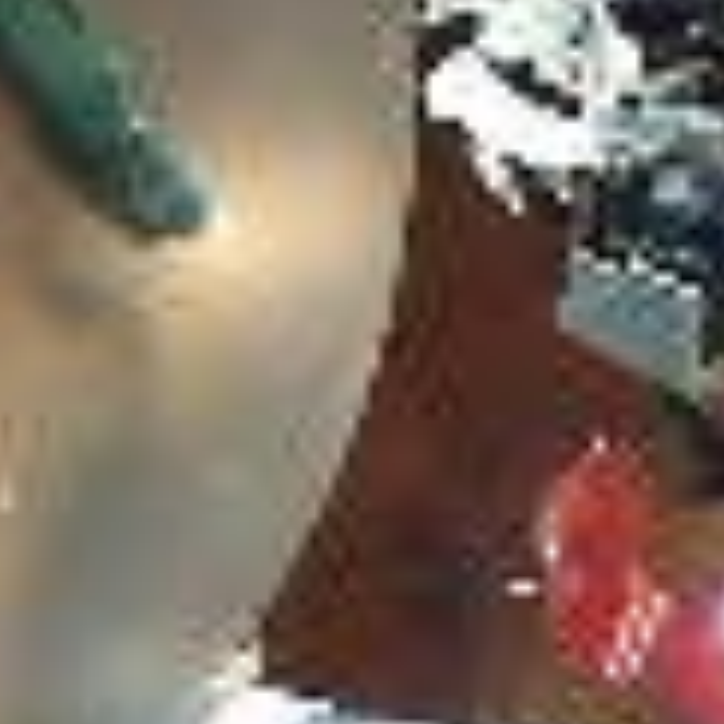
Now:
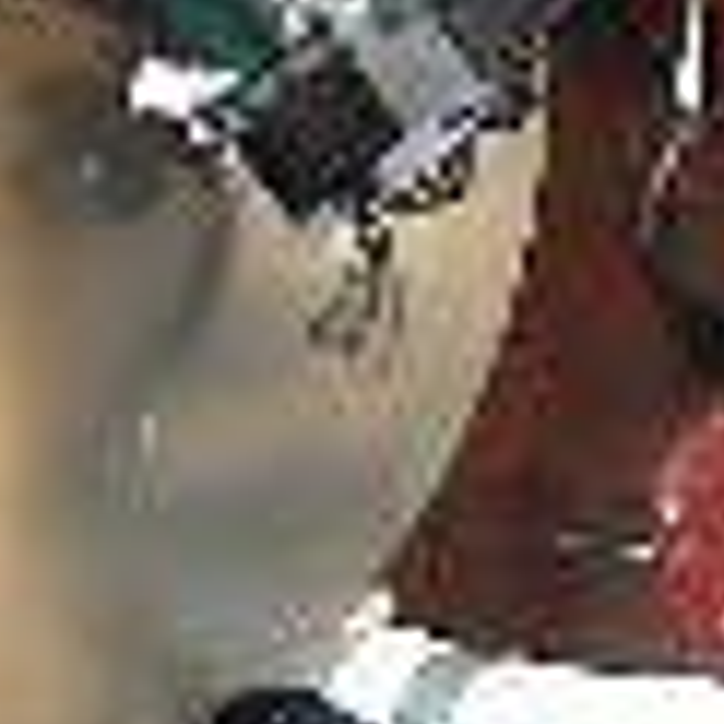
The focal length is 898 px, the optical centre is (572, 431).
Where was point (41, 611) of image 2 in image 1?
out of view
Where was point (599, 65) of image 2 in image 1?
hidden
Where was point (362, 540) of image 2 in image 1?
[227, 604]
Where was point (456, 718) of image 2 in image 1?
out of view
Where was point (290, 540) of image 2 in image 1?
[154, 607]
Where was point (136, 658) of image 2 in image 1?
out of view
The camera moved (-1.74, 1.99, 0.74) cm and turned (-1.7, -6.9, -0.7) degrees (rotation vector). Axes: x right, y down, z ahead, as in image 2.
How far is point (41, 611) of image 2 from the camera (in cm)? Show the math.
Match in image 1: out of view, so can't triangulate
Depth ≈ 35.6 cm
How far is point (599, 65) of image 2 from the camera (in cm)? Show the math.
Match in image 1: hidden, so can't triangulate
Depth ≈ 194.3 cm
